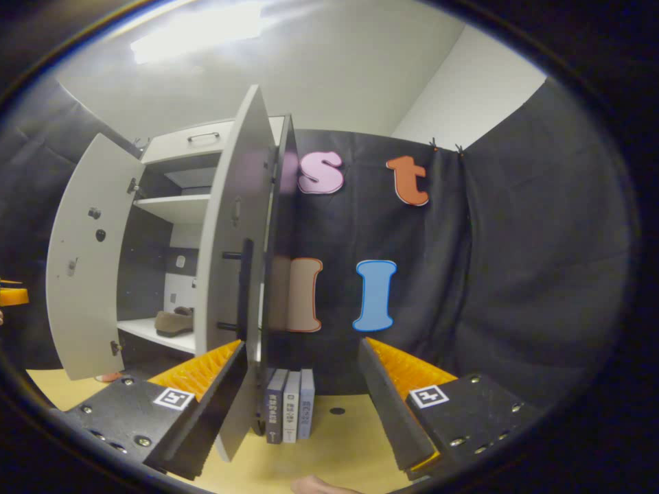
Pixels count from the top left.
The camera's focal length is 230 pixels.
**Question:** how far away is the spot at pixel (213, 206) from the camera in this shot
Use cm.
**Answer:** 23.0

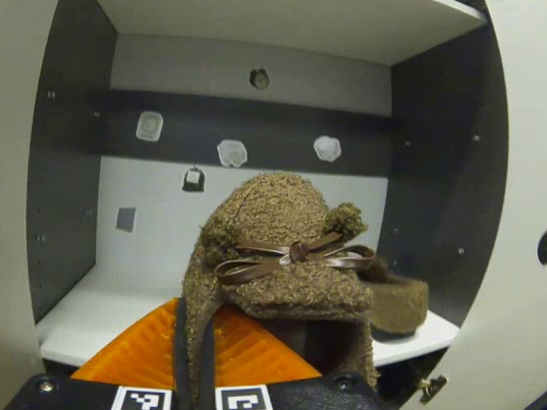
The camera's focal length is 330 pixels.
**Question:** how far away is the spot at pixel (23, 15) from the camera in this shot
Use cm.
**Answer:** 12.9

